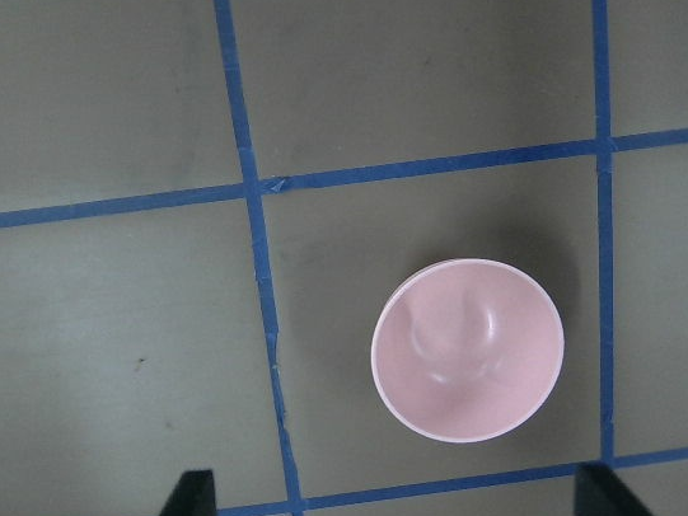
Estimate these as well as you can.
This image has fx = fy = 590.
Question: How far into the scene is point [227, 420], counting from the camera? A rough figure will do. Reply in plain English.
Answer: From the lens, point [227, 420] is about 17 inches away.

Question: Verify: point [490, 9] has smaller depth from the camera than point [360, 477].
Answer: Yep.

Question: distance from camera to point [34, 381]? A rough figure will do. Reply in plain English.
Answer: Point [34, 381] appears at a camera distance of 16 inches.

Question: In this picture, how far from the camera is point [59, 106]? A rough figure will do. Reply in plain English.
Answer: As far as I can tell, point [59, 106] is 15 inches from the camera.

Question: Between point [309, 441] and point [59, 106], what's the distance? A rough figure will do. Reply in plain English.
Answer: Taking depth into account, point [309, 441] and point [59, 106] are 11 inches apart.

Question: Point [309, 441] is less than 7 inches from camera, true?
Answer: Nope.

Question: the depth at point [210, 251]? A rough figure will do. Reply in plain English.
Answer: The distance from the camera to point [210, 251] is 16 inches.

